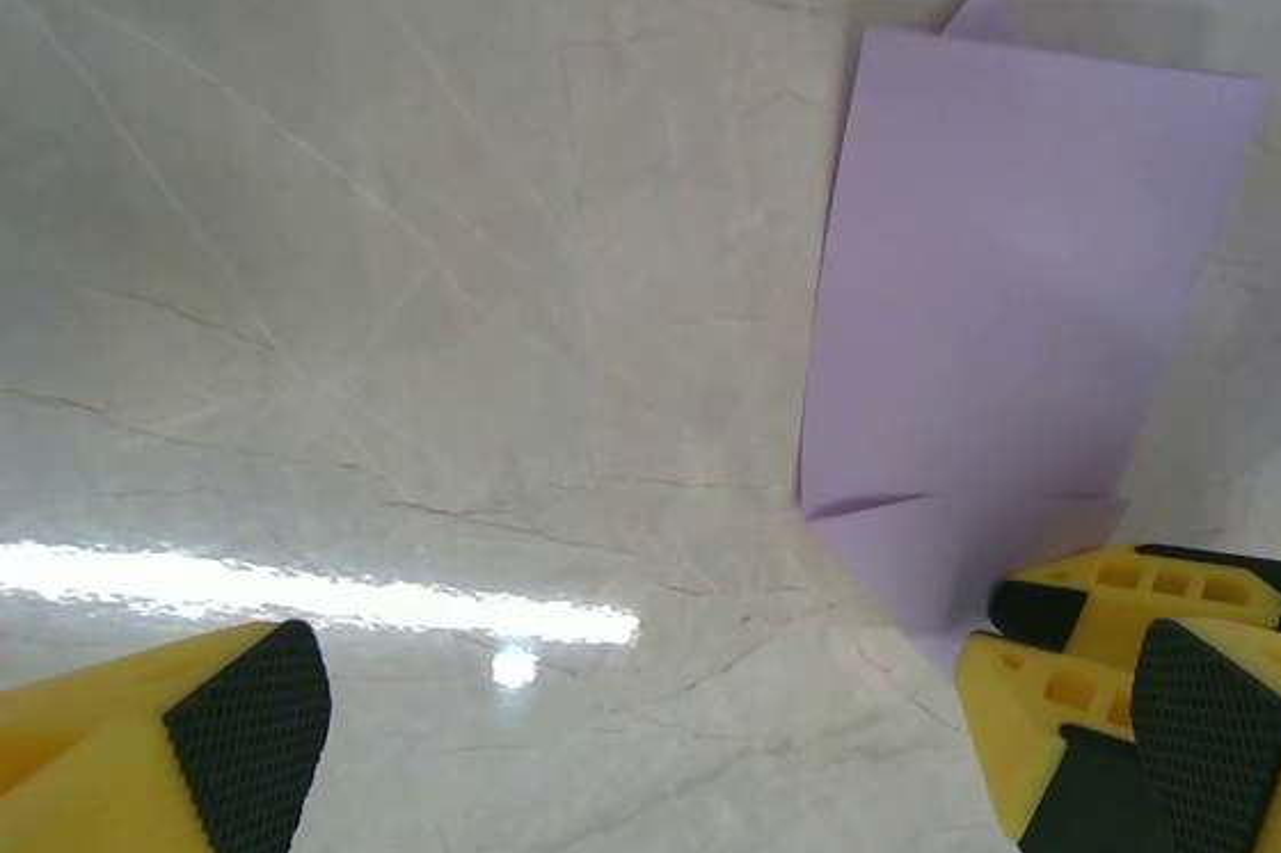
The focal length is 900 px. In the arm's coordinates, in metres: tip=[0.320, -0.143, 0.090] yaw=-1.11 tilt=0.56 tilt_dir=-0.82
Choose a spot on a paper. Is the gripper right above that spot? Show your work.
Paper: pixel (1035, 197)
Spot straight below the gripper: (503, 426)
Gap right in the image ~ 0.121 m
Gap up in the image ~ 0.029 m
Image right, in the arm's axes = (cos(yaw), sin(yaw)) = (cos(-1.11), sin(-1.11)) = (0.445, -0.896)
Image up, in the arm's axes = (-sin(yaw), cos(yaw)) = (0.896, 0.445)
Move = gap right * image right + gap up * image up = 0.121 * (0.445, -0.896) + 0.029 * (0.896, 0.445) = (0.080, -0.096) m
New position = tip + move = (0.320, -0.143) + (0.080, -0.096) = (0.400, -0.239) m
Distance to move = sqrt(0.080**2 + (-0.096)**2) = 0.125 m
Lined up (within 0.02 m)? 0.125 >= 0.02, so no
